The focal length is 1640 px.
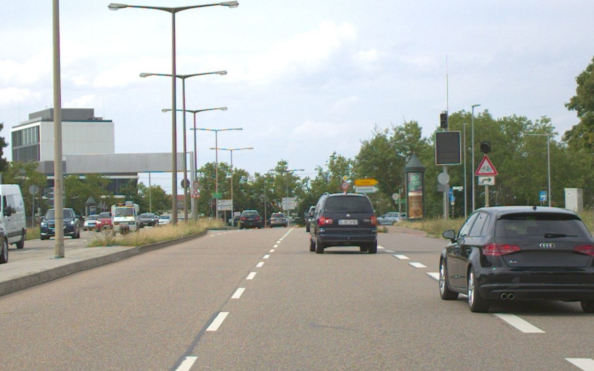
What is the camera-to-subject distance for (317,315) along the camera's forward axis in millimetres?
21313

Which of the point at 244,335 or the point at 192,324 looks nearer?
the point at 244,335

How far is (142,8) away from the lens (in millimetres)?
71386

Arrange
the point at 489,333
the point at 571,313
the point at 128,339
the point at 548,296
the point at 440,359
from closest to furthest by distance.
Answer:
the point at 440,359, the point at 128,339, the point at 489,333, the point at 548,296, the point at 571,313

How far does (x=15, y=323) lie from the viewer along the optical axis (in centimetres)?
1943

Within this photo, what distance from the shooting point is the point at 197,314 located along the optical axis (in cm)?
2126

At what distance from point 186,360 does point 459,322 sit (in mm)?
5788

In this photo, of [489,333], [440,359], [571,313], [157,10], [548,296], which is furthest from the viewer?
[157,10]

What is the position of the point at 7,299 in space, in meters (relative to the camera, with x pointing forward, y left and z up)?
(24.13, 4.28, -1.67)

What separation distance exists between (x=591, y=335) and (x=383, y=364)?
4.22 m

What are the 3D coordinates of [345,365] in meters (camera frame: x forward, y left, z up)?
(14.89, -0.44, -1.63)

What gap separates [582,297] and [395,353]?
16.6ft

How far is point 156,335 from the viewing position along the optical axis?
59.2ft

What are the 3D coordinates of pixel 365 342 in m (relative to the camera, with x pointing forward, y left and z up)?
(17.22, -0.72, -1.64)

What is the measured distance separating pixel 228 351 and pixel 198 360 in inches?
40.3

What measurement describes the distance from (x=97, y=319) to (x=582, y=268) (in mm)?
6087

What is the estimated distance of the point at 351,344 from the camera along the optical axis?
17043mm

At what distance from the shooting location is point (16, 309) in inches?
863

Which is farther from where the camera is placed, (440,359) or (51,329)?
(51,329)

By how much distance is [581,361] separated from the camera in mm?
15344

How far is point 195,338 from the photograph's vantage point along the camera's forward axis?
1751 centimetres

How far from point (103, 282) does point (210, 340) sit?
39.5 feet

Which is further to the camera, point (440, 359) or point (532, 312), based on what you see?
point (532, 312)
